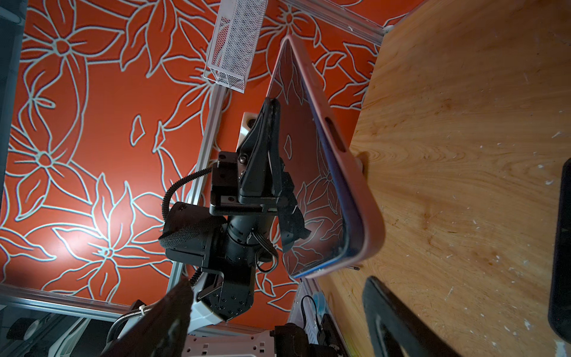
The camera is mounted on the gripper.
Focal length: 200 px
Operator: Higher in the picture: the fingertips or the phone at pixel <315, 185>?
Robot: The phone at pixel <315, 185>
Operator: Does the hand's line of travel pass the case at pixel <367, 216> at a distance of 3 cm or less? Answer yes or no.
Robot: No
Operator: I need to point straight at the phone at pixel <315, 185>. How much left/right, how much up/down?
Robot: Right 1.8 cm and up 3.5 cm
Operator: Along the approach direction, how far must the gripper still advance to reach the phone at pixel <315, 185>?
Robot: About 3.1 cm
